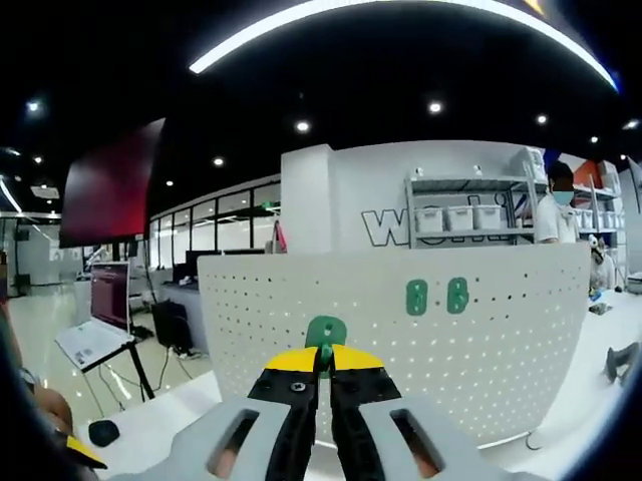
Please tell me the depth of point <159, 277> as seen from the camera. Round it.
397 cm
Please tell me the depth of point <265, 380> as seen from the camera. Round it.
7 cm
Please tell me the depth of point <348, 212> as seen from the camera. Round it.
273 cm
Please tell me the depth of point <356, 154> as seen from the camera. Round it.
273 cm
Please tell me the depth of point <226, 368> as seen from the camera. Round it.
36 cm
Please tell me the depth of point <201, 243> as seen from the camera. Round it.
449 cm
